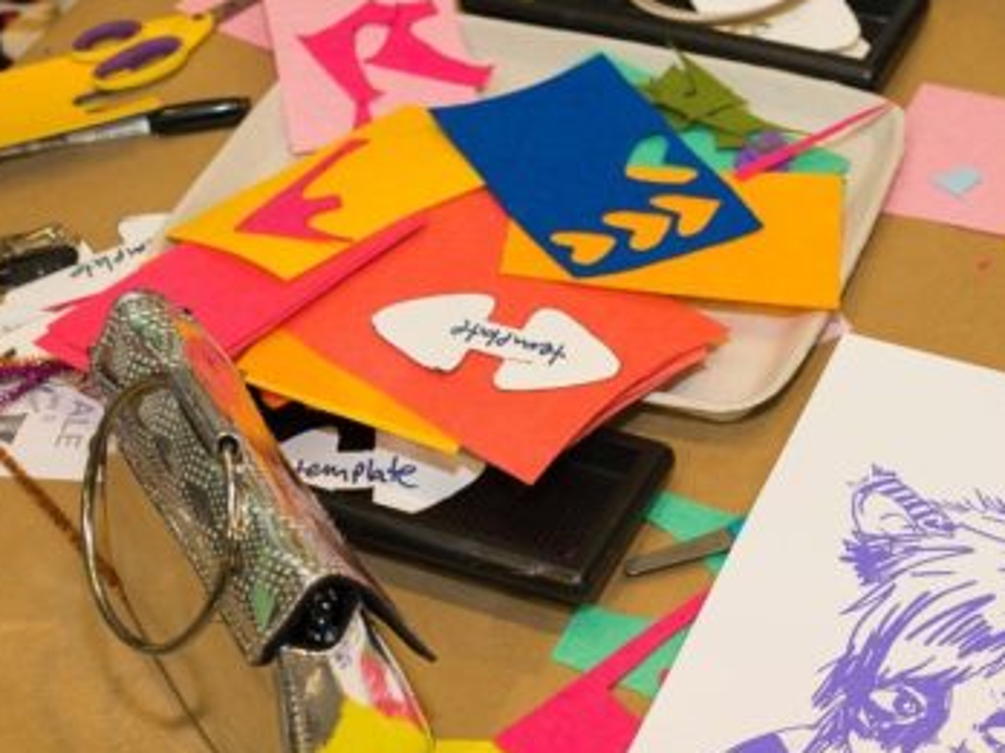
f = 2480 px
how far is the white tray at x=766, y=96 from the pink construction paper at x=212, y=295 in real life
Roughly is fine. 30 centimeters
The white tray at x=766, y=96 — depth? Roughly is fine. 126 centimeters
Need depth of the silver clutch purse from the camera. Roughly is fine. 95 centimeters
